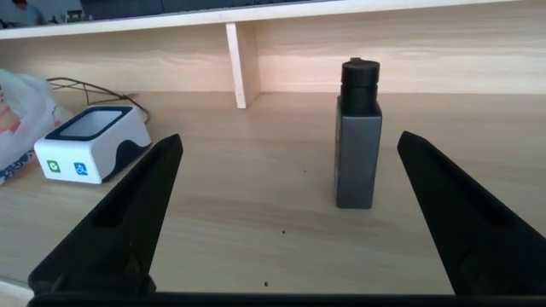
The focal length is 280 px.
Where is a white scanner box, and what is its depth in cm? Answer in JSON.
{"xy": [85, 147], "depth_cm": 34.0}
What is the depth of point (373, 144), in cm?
23.8
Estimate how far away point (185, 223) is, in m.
0.291
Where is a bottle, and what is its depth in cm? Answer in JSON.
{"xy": [357, 140], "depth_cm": 23.8}
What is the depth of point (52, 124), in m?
0.444
